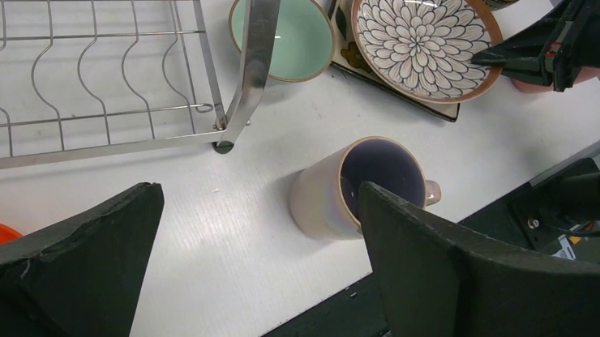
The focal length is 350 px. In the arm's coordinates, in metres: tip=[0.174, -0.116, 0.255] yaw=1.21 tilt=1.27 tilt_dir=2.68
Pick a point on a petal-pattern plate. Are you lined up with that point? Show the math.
Petal-pattern plate: pixel (424, 24)
Going straight down, the gripper lands at: (190, 244)
Offset right in the picture ≈ 0.292 m
Offset up in the picture ≈ 0.298 m
Picture right, in the arm's axes = (cos(yaw), sin(yaw)) = (cos(1.21), sin(1.21)) = (0.353, 0.936)
Picture up, in the arm's axes = (-sin(yaw), cos(yaw)) = (-0.936, 0.353)
Move = offset right × picture right + offset up × picture up = 0.292 × (0.353, 0.936) + 0.298 × (-0.936, 0.353) = (-0.176, 0.379) m
Target = tip + move = (0.174, -0.116) + (-0.176, 0.379) = (-0.002, 0.263) m
Distance to move = √((-0.176)² + 0.379²) = 0.418 m
Lined up (within 0.02 m)? 0.418 ≥ 0.02, so no
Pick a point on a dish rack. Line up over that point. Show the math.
Dish rack: pixel (63, 70)
Going straight down, the gripper lands at: (190, 244)
Offset right in the picture ≈ -0.146 m
Offset up in the picture ≈ 0.169 m
Picture right, in the arm's axes = (cos(yaw), sin(yaw)) = (cos(1.21), sin(1.21)) = (0.353, 0.936)
Picture up, in the arm's axes = (-sin(yaw), cos(yaw)) = (-0.936, 0.353)
Move = offset right × picture right + offset up × picture up = -0.146 × (0.353, 0.936) + 0.169 × (-0.936, 0.353) = (-0.210, -0.077) m
Target = tip + move = (0.174, -0.116) + (-0.210, -0.077) = (-0.036, -0.193) m
Distance to move = √((-0.210)² + (-0.077)²) = 0.224 m
Lined up before moving (within 0.02 m)? 0.224 ≥ 0.02, so no
